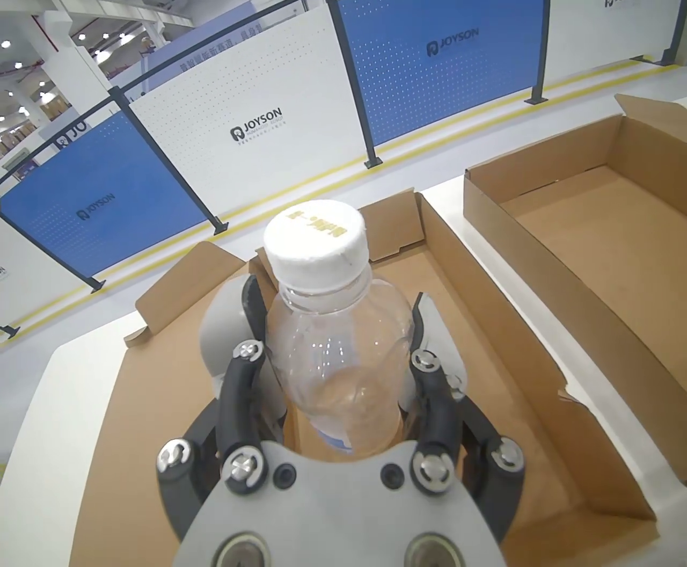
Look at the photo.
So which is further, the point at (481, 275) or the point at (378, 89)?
I think the point at (378, 89).
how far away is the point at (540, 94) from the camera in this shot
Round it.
199 cm, roughly.
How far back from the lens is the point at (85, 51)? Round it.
Maybe 206 cm.
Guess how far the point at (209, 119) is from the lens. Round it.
Roughly 179 cm from the viewpoint.
